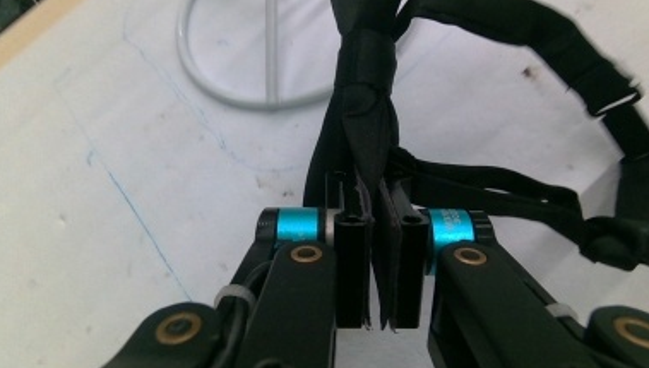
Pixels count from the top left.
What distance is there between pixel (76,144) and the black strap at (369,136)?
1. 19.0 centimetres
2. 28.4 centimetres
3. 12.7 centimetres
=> 1
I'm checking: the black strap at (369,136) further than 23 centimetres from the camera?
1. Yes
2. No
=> 2
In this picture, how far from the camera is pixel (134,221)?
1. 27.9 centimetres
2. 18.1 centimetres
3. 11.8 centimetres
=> 2
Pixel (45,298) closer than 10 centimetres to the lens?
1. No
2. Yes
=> 1
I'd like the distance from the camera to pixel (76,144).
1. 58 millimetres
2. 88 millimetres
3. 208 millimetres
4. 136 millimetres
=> 3
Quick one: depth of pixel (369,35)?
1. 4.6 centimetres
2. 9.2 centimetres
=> 2
